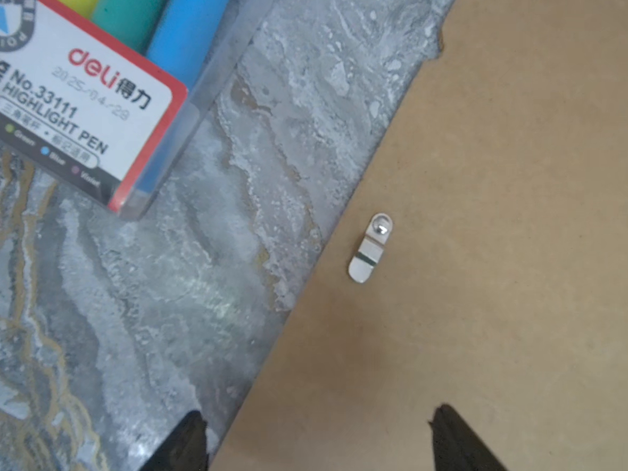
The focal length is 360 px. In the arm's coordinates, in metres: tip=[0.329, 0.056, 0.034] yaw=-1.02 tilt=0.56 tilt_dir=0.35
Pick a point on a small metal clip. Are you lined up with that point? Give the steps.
Small metal clip: at (366, 259)
Where the gripper would land: (306, 393)
Error right in the picture ≈ 0.021 m
Error up in the picture ≈ 0.041 m
Picture right, in the arm's axes = (cos(yaw), sin(yaw)) = (cos(-1.02), sin(-1.02)) = (0.523, -0.852)
Picture up, in the arm's axes = (-sin(yaw), cos(yaw)) = (0.852, 0.523)
Move = error right × picture right + error up × picture up = 0.021 × (0.523, -0.852) + 0.041 × (0.852, 0.523) = (0.046, 0.004) m
New position = tip + move = (0.329, 0.056) + (0.046, 0.004) = (0.375, 0.060) m
Length of the move = √(0.046² + 0.004²) = 0.046 m
Lined up (within 0.02 m)? 0.046 ≥ 0.02, so no
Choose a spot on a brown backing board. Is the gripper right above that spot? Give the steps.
Brown backing board: at (600, 295)
Where the gripper would land: (306, 393)
Error right in the picture ≈ 0.110 m
Error up in the picture ≈ 0.029 m
Picture right, in the arm's axes = (cos(yaw), sin(yaw)) = (cos(-1.02), sin(-1.02)) = (0.523, -0.852)
Picture up, in the arm's axes = (-sin(yaw), cos(yaw)) = (0.852, 0.523)
Move = error right × picture right + error up × picture up = 0.110 × (0.523, -0.852) + 0.029 × (0.852, 0.523) = (0.082, -0.079) m
New position = tip + move = (0.329, 0.056) + (0.082, -0.079) = (0.411, -0.023) m
Length of the move = √(0.082² + (-0.079)²) = 0.114 m
Lined up (within 0.02 m)? 0.114 ≥ 0.02, so no
